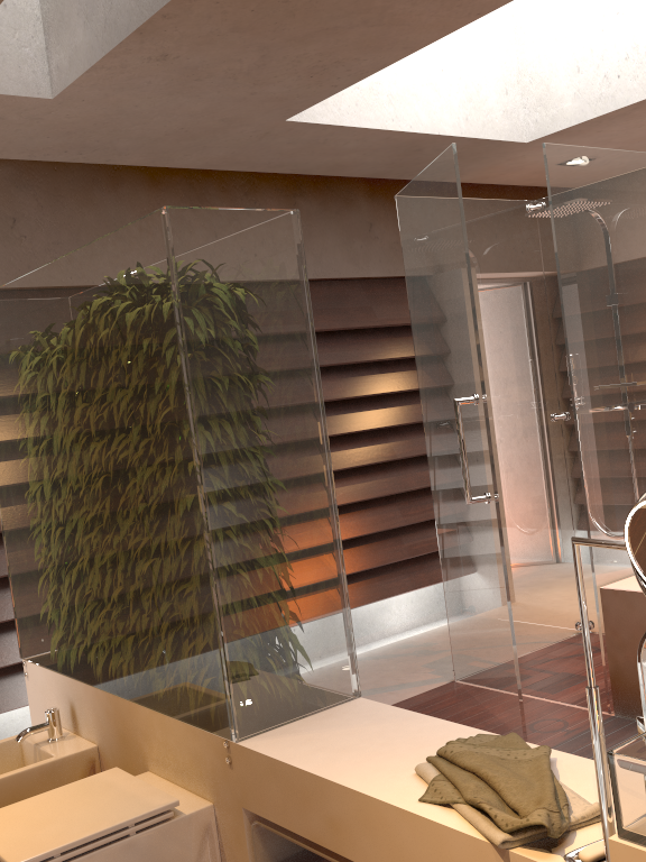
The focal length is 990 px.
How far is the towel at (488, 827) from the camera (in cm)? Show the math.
Endpoints: (415, 772), (600, 813)
True size: about 34.0 cm
Size in the image = sqrt((600 - 415)^2 + (813 - 772)^2) = 189 px
Distance from the camera = focal length * true size / size in the image = 990 * 34.0 / 189 = 178.1 cm
